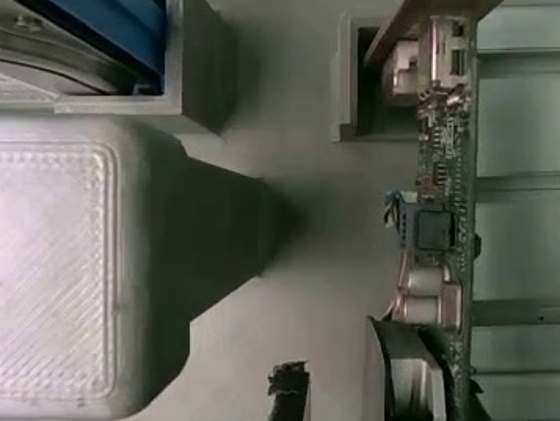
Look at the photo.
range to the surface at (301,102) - 19.5 centimetres
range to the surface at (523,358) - 19.2 centimetres
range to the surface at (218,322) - 19.9 centimetres
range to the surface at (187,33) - 16.2 centimetres
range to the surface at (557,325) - 19.0 centimetres
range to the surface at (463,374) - 11.4 centimetres
